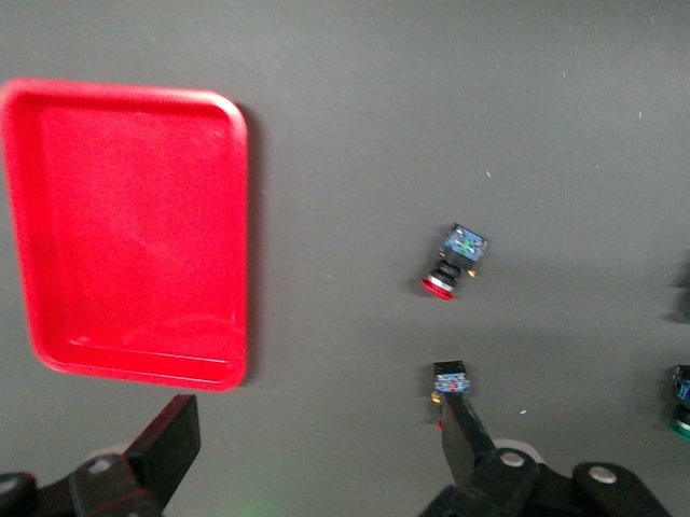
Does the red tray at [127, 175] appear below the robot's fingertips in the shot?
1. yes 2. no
2. no
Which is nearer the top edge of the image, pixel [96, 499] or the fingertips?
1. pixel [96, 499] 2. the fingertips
2. the fingertips
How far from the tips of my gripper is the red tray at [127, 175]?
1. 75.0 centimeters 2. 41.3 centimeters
2. 41.3 centimeters
